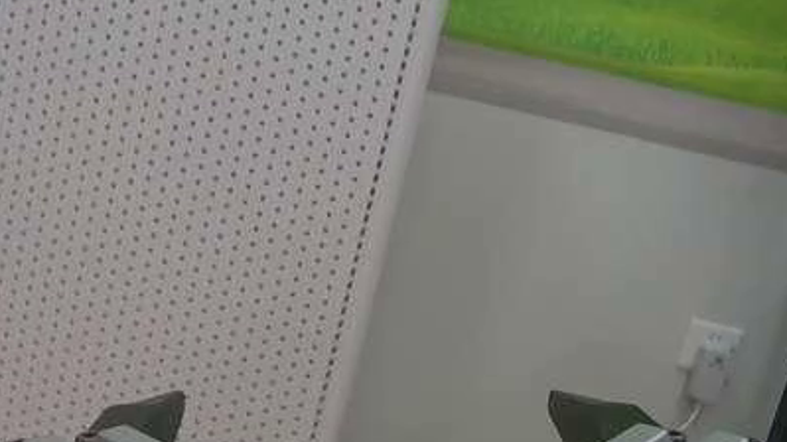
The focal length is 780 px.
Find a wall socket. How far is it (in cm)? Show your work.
Location: (709, 354)
Edge pixels: (696, 402), (716, 323)
Apparent size = √((716 − 696)² + (402 − 323)²) = 81 px
True size ≈ 12.8 cm
Distance = focal length × true size / apparent size = 780 × 12.8 / 81 = 123.3 cm
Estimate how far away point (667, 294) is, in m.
1.239
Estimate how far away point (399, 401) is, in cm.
130.9
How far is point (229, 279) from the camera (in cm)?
78.9
